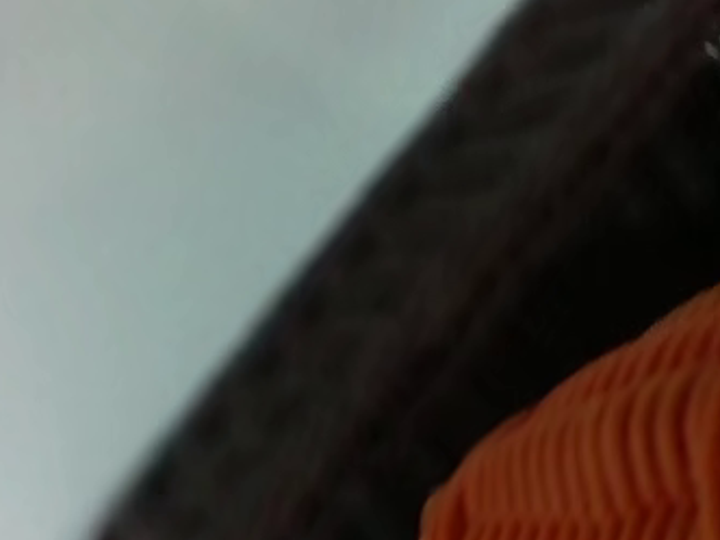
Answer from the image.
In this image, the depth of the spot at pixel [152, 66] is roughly 31.7 centimetres.
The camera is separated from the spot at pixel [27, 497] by 31.0 centimetres.
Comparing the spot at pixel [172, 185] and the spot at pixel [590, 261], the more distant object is the spot at pixel [590, 261].
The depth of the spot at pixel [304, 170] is 33.8 centimetres.
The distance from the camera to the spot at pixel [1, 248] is 30.2 centimetres.
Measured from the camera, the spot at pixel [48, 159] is 30.6 centimetres away.
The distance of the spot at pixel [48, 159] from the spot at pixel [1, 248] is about 2.3 centimetres.
